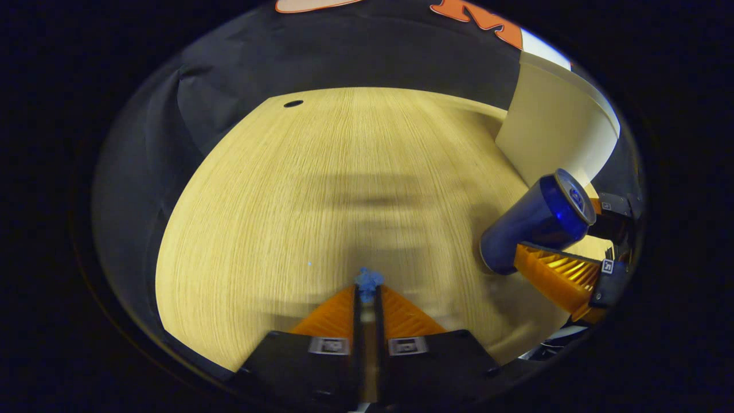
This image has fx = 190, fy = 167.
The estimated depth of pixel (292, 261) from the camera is 159 mm.
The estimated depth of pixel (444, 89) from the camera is 446 mm.
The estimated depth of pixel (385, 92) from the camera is 439 mm.
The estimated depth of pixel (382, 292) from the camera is 124 mm.
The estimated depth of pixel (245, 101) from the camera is 393 mm.
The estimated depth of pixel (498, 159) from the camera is 267 mm.
